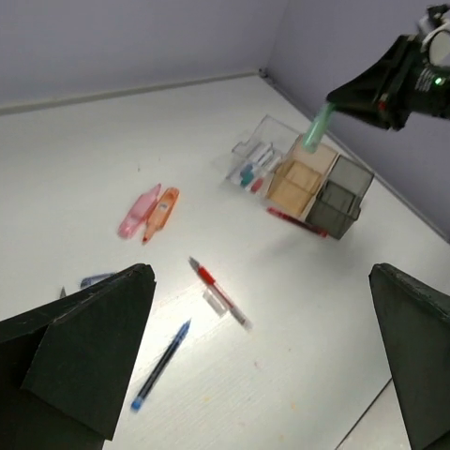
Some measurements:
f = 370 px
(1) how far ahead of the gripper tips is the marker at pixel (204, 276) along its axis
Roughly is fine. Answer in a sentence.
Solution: Only counting the approach direction, the marker at pixel (204, 276) is forward of the fingertip plane by 20 centimeters.
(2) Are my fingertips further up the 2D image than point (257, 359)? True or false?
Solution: True.
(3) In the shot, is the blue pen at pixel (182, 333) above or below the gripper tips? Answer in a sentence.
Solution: In the shot, the blue pen at pixel (182, 333) is below the gripper tips.
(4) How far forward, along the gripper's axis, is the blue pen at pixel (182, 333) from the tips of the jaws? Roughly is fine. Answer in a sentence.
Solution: The blue pen at pixel (182, 333) lies ahead of the gripper tips, along the gripper axis, by 11 centimeters.
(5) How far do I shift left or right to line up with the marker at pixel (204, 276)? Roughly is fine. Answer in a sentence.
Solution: Seen from the wrist camera, the marker at pixel (204, 276) is offset from the fingertips by 9 centimeters to the left.
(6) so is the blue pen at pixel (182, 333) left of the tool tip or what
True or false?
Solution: true
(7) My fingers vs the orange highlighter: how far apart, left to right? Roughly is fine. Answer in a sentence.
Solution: The off-center distance of the orange highlighter from the gripper centerline is 17 centimeters to the left.
